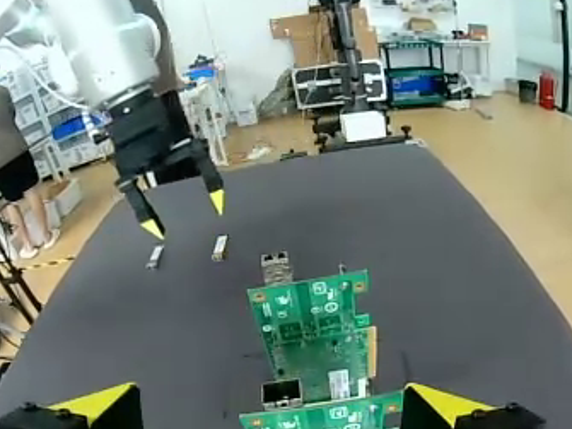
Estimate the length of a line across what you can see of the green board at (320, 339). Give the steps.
True size ≈ 6.3 cm
Endpoints: (267, 348), (368, 332)
Apparent size = √((368 - 267)² + (348 - 332)²) = 102 px
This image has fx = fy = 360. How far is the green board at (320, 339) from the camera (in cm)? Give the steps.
Depth = focal length × true size / apparent size = 360 × 6.3 / 102 = 22.2 cm
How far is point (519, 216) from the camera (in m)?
1.59
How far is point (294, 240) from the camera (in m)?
0.49
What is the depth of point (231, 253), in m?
0.49
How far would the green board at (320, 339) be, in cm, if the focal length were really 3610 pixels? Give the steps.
Depth = focal length × true size / apparent size = 3610 × 6.3 / 102 = 223.0 cm
